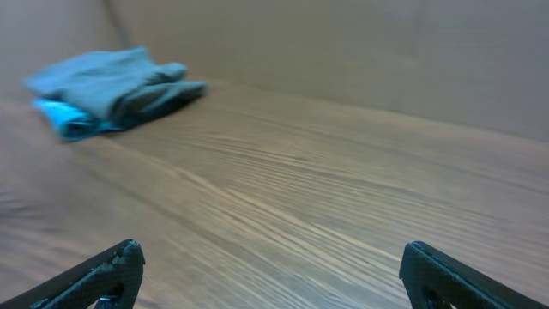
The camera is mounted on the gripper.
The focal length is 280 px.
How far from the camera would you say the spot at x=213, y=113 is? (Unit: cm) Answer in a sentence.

Judging by eye, the spot at x=213, y=113 is 60.6 centimetres from the camera.

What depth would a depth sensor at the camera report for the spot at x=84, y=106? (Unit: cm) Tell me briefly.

The depth at the spot at x=84, y=106 is 49.9 centimetres.

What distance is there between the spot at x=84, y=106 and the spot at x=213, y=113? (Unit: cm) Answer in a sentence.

The 3D distance between the spot at x=84, y=106 and the spot at x=213, y=113 comes to 23.7 centimetres.

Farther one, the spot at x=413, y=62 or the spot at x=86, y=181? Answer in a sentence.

In this photo, of the spot at x=413, y=62 and the spot at x=86, y=181, the more distant one is the spot at x=413, y=62.

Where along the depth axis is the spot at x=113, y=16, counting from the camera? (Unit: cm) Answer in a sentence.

In this image, the depth of the spot at x=113, y=16 is roughly 92.0 centimetres.

